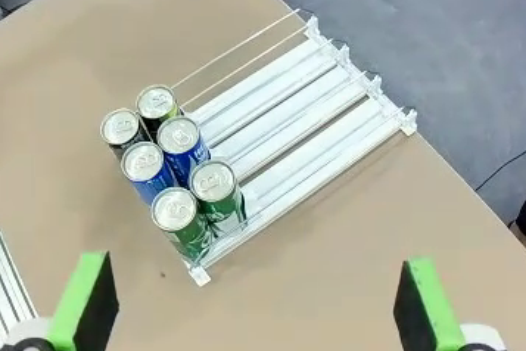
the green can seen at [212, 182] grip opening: 48 mm.
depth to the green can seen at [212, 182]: 592 mm.
